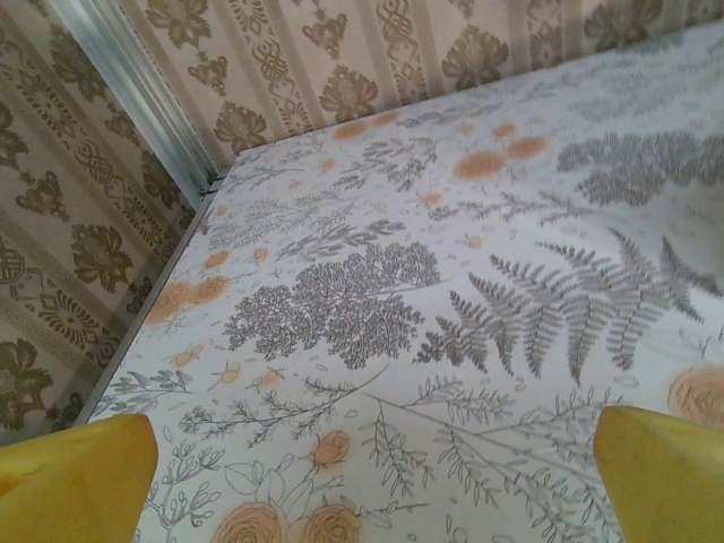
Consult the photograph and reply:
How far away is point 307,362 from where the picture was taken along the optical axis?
26.8 centimetres

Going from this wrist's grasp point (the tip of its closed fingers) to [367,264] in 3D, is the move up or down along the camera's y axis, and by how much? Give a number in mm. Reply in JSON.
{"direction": "up", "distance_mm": 40}

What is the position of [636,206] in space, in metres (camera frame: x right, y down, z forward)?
(0.170, -0.041, 0.275)

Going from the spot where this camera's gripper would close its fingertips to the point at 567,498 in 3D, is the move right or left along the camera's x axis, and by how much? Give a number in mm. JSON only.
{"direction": "right", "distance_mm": 79}

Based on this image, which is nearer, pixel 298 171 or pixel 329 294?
pixel 329 294

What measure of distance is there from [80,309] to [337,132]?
312mm

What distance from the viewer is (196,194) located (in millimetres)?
565

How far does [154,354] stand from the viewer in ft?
1.05

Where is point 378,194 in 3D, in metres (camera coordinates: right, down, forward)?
(0.011, -0.067, 0.379)

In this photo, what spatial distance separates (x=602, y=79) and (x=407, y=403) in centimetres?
35.5

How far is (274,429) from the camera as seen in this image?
24.1cm

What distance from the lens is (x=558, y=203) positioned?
0.982ft

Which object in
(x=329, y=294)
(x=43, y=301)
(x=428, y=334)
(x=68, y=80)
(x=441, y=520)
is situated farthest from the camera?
(x=68, y=80)

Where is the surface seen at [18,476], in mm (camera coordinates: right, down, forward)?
(-56, 33, 71)

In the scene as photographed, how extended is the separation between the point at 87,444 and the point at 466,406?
174mm

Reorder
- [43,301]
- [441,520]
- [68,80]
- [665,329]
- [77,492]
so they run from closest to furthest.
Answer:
[77,492], [441,520], [665,329], [43,301], [68,80]

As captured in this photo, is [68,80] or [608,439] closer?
[608,439]

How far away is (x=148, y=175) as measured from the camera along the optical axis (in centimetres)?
50.6

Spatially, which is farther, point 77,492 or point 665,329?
point 665,329

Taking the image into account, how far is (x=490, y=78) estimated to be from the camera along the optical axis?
473mm

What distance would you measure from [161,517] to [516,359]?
0.656 ft

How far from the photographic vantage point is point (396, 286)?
0.29 m

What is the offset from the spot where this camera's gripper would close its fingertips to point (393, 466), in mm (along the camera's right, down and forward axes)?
(11, 57, 112)

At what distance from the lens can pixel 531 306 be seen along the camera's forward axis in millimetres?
246

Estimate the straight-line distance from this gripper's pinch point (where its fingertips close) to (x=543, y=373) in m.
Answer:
0.15

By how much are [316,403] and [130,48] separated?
1.456 ft

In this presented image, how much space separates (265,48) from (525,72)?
28.0 centimetres
